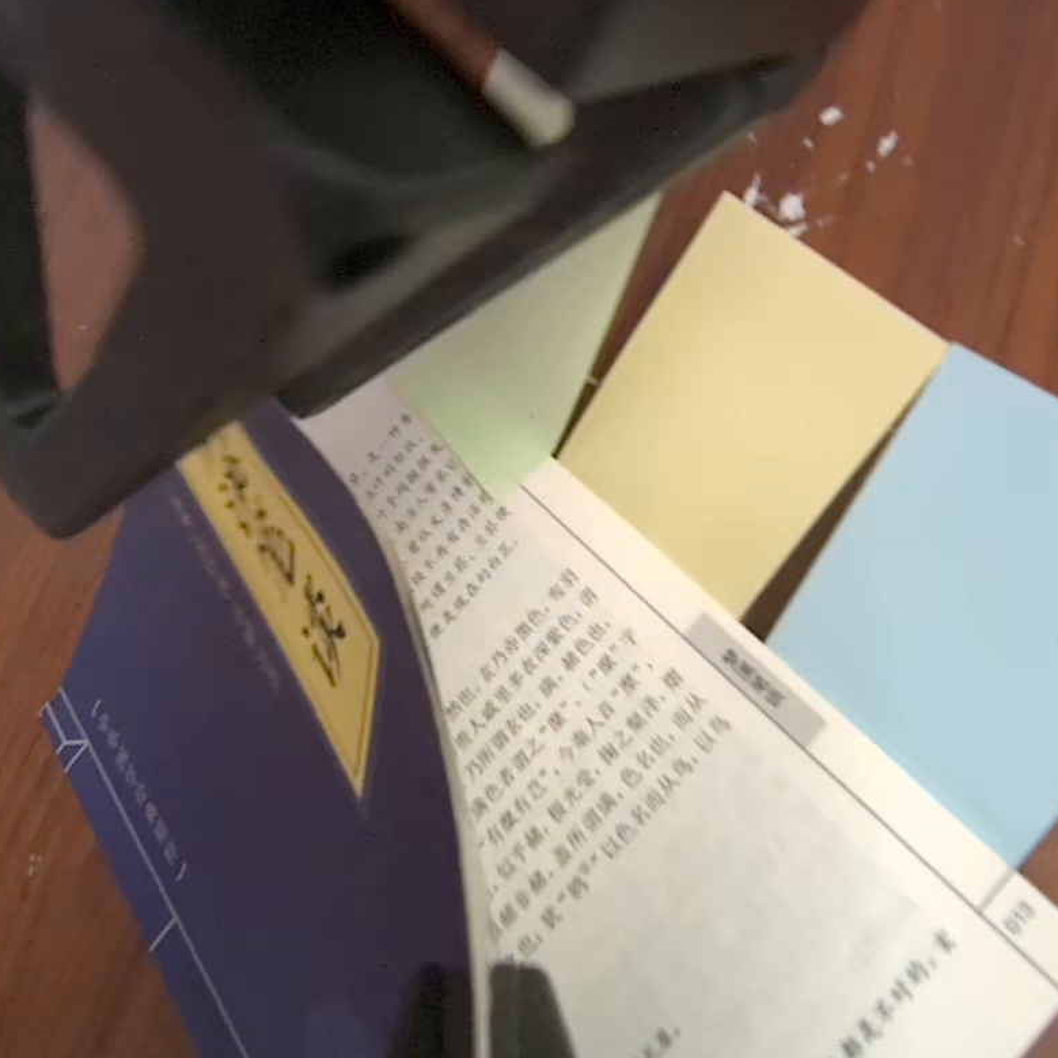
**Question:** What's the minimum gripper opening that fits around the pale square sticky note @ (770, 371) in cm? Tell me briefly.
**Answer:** 5.5 cm

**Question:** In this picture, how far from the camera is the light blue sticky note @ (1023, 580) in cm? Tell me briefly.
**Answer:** 17.3 cm.

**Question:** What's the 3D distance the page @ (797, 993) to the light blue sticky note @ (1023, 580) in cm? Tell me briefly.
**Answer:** About 8.3 cm apart.

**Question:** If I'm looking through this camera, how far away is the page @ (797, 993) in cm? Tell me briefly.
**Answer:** Around 16.5 cm.

